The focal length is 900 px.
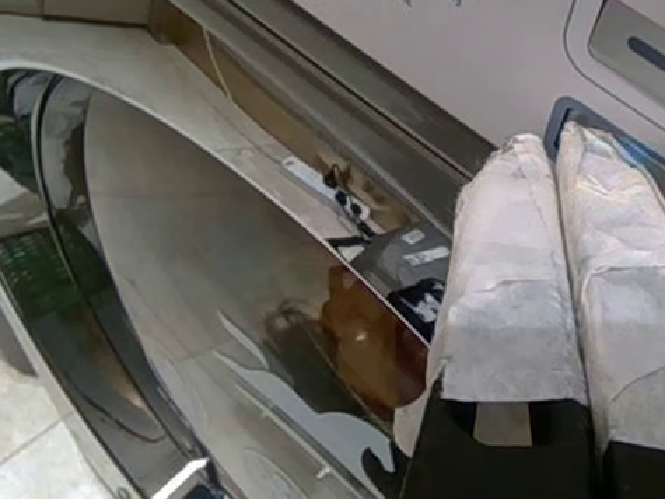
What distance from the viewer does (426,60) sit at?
0.475 feet

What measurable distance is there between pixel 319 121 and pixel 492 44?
0.163 feet

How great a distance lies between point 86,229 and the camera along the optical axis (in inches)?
20.60

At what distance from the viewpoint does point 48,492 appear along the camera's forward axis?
100.2cm

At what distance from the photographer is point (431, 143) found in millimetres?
156

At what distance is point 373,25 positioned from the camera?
14.8 cm

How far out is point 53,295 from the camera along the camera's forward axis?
1.784 ft

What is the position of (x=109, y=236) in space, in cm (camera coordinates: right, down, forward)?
(-12.2, -0.8, 53.1)

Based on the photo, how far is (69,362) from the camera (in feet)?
1.890

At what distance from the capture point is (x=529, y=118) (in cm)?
13.6

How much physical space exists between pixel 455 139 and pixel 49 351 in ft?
1.515

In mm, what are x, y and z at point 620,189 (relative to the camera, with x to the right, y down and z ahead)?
(38, -8, 116)

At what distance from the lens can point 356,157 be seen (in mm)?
175

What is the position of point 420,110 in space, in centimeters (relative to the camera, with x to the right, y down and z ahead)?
(1.5, -2.4, 15.3)
